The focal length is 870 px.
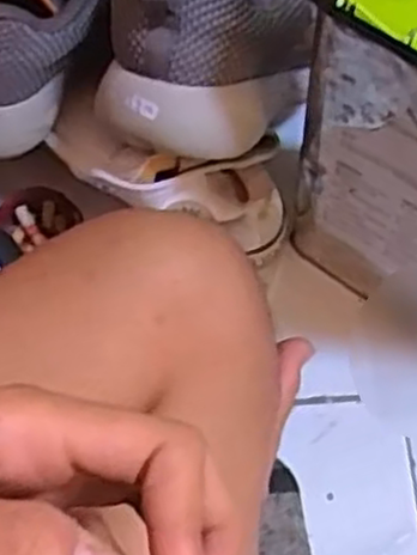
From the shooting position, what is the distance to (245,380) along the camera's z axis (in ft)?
1.330

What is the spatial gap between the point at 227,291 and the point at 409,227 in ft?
0.569

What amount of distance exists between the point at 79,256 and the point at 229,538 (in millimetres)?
181

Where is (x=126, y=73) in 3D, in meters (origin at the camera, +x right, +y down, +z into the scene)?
(-0.044, -0.112, 0.483)

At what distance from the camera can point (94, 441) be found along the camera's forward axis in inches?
9.01

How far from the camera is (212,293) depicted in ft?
1.281

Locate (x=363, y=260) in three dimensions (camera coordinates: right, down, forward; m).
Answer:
(0.103, -0.011, 0.568)

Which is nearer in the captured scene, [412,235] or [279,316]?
[412,235]

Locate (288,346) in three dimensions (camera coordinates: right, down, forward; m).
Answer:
(0.046, 0.039, 0.494)

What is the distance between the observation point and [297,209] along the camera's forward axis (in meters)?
0.591

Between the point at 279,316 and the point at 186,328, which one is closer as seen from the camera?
the point at 186,328

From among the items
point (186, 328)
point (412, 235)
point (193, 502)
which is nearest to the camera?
point (193, 502)

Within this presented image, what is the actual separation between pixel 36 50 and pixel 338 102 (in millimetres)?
169

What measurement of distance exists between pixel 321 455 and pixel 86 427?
1.132ft

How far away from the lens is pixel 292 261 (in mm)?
613

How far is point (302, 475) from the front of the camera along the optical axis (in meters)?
0.542

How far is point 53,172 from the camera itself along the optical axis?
2.095ft

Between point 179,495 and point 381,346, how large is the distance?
387 mm

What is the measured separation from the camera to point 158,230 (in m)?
0.397

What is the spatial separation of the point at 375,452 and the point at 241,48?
266 millimetres

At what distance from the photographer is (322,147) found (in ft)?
1.698

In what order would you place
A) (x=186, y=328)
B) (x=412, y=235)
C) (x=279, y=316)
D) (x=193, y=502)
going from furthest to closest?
1. (x=279, y=316)
2. (x=412, y=235)
3. (x=186, y=328)
4. (x=193, y=502)
